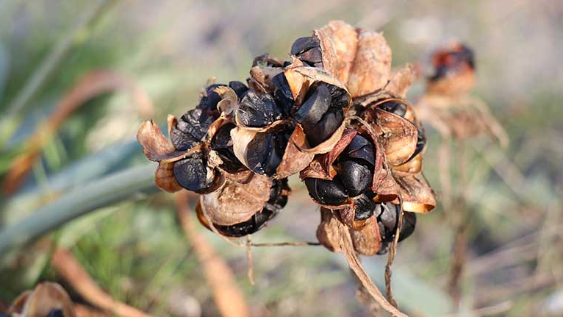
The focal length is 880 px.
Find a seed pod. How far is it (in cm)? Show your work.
Location: (350, 174)
Edge pixels: (306, 185), (384, 166)
Size in the image = √((384 - 306)² + (185 - 166)²) = 80 px
Physical size ≈ 2.3 cm
Depth = focal length · physical size / size in the image = 880 · 2.3 / 80 = 25.3 cm
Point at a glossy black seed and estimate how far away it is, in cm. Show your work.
Location: (226, 149)
Edge pixels: (220, 127), (232, 172)
Size in the image = √((232 - 220)² + (172 - 127)²) = 47 px
Physical size ≈ 1.4 cm
Depth = focal length · physical size / size in the image = 880 · 1.4 / 47 = 26.2 cm
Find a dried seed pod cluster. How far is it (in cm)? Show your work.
Location: (305, 138)
Edge pixels: (146, 154), (424, 134)
Size in the image = √((424 - 146)² + (154 - 134)²) = 279 px
Physical size ≈ 8.3 cm
Depth = focal length · physical size / size in the image = 880 · 8.3 / 279 = 26.2 cm
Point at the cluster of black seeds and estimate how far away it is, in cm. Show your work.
Location: (349, 179)
Edge pixels: (334, 205), (370, 140)
Size in the image = √((370 - 334)² + (205 - 140)²) = 74 px
Physical size ≈ 2.1 cm
Depth = focal length · physical size / size in the image = 880 · 2.1 / 74 = 25.0 cm
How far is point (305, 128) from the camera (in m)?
0.247
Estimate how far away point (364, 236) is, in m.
0.275
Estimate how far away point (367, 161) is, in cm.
25.3
